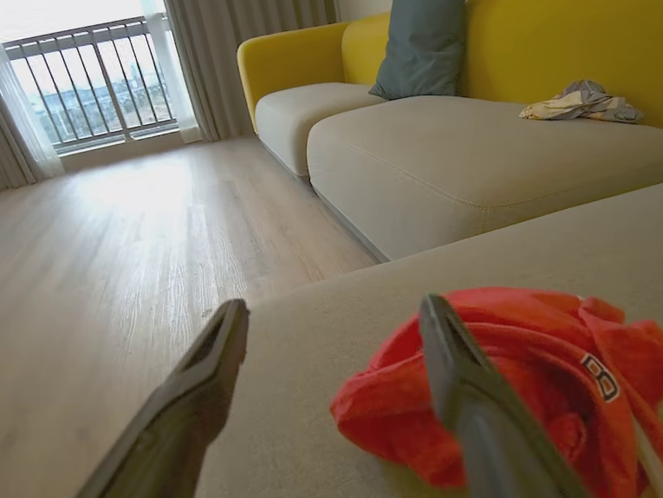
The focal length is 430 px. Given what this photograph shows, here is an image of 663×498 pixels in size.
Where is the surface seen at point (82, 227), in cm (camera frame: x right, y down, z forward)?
(-114.5, -9.7, 197.1)

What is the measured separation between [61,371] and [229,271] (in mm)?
509

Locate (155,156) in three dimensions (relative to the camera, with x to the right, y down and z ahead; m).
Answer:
(-1.271, -0.666, 3.099)

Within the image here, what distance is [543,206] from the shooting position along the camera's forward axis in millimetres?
667

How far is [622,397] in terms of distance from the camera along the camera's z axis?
0.194 metres

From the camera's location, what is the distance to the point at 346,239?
1.408 metres

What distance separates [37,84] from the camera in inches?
118.45

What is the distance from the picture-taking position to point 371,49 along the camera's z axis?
2.076m

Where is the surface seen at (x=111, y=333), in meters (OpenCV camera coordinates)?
(-0.589, 0.227, 1.152)

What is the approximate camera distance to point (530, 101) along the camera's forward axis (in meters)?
1.197

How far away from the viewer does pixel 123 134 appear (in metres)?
3.290

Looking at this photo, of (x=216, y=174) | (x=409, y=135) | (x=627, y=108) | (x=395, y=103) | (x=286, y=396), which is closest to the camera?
(x=286, y=396)

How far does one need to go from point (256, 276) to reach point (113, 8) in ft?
9.148

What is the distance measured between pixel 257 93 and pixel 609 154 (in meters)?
2.197

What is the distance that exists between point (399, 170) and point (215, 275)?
0.716 meters

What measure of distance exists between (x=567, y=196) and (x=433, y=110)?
2.020 feet

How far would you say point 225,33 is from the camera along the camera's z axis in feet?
10.076

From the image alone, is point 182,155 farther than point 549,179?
Yes

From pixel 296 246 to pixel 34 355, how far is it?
78.7cm

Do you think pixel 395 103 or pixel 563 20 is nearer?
pixel 563 20

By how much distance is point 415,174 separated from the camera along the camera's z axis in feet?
2.750

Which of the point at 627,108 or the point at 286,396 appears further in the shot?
the point at 627,108

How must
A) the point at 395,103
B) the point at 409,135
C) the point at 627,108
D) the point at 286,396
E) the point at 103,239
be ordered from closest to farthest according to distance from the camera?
the point at 286,396, the point at 627,108, the point at 409,135, the point at 395,103, the point at 103,239
